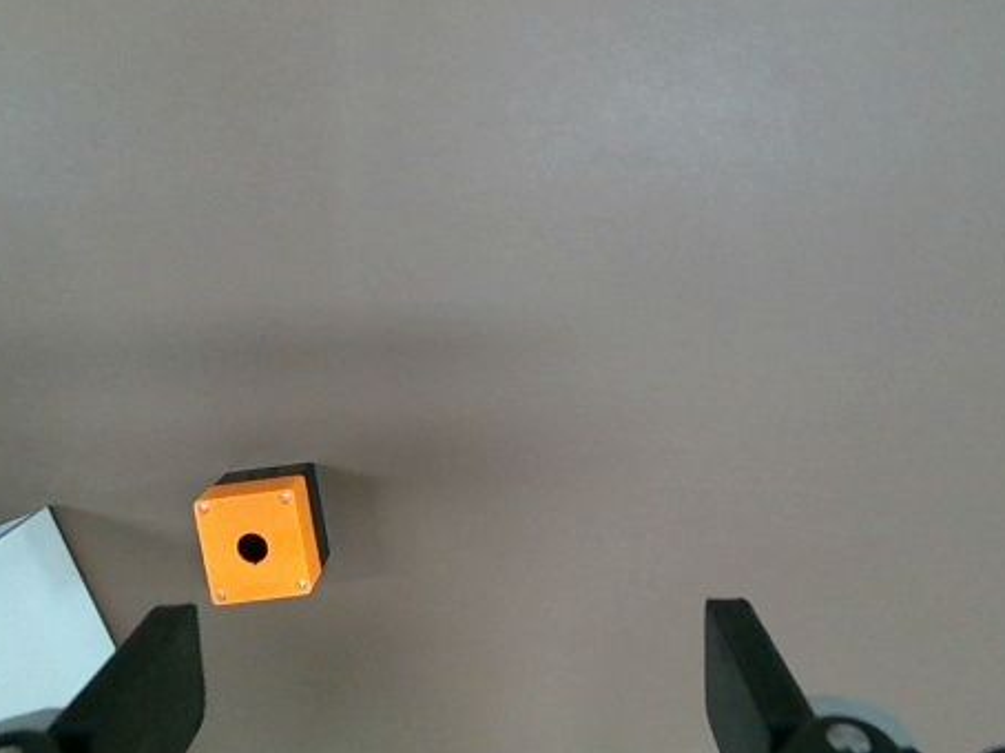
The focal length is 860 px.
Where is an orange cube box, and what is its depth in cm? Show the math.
Pixel: (262, 525)
Opposite edges: (252, 471), (272, 598)
Size in pixels = sqrt((272 - 252)^2 + (598 - 471)^2) = 129 px
Real size: about 9.0 cm
Depth = focal length * real size / size in pixels = 860 * 9.0 / 129 = 60.0 cm
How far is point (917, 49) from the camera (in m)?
0.601
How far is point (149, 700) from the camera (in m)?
0.128
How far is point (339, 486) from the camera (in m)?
0.651
